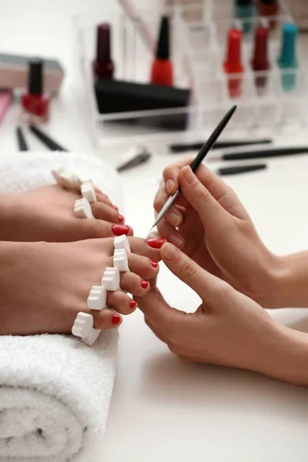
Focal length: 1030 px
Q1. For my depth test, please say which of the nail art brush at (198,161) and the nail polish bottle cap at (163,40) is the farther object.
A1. The nail polish bottle cap

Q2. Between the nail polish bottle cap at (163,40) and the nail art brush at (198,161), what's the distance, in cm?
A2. About 37cm

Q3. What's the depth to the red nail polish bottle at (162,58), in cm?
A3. About 124cm

